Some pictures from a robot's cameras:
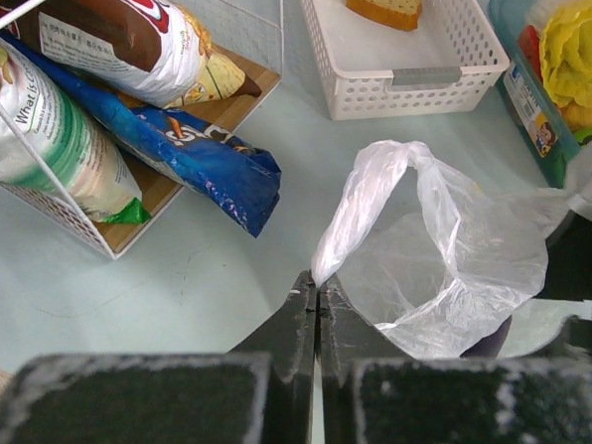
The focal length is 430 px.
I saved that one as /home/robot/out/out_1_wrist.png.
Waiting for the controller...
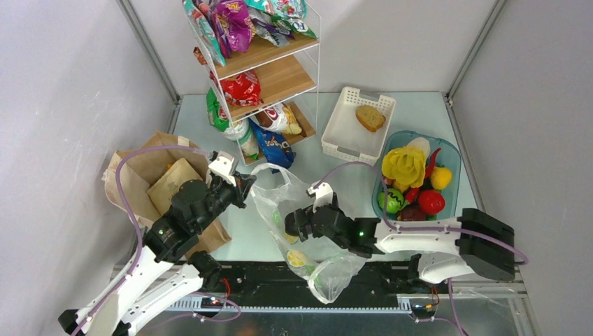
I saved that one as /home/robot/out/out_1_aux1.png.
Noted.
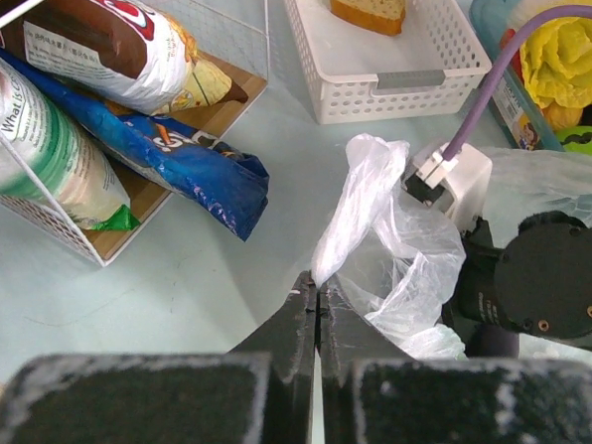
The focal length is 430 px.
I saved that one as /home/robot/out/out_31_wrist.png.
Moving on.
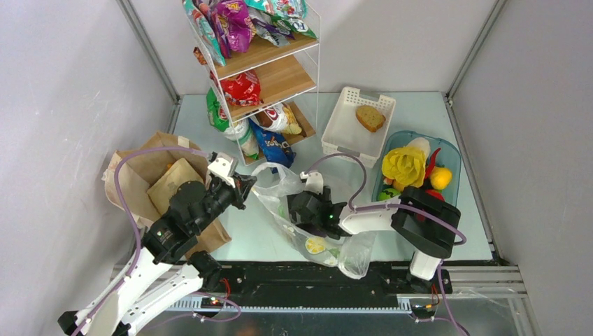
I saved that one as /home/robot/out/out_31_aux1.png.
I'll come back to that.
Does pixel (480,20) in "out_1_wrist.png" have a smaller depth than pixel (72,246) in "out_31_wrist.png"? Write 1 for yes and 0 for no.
0
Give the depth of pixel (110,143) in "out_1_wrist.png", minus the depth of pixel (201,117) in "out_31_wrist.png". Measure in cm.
-11.1 centimetres.
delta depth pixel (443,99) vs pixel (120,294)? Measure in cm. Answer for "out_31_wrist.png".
10.3 centimetres.
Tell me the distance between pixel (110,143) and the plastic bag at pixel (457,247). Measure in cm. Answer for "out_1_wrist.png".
32.1 centimetres.
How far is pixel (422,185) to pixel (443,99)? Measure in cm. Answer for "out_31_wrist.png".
29.8 centimetres.
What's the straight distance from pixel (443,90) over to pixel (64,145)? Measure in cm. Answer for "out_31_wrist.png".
39.8 centimetres.
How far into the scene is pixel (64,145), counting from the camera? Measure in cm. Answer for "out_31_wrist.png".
35.0 centimetres.
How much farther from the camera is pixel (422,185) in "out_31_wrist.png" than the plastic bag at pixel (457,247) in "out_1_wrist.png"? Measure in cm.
5.7 centimetres.
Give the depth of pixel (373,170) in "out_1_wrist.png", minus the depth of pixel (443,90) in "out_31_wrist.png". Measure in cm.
-35.6 centimetres.
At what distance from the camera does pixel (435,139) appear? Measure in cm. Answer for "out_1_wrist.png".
51.7 centimetres.
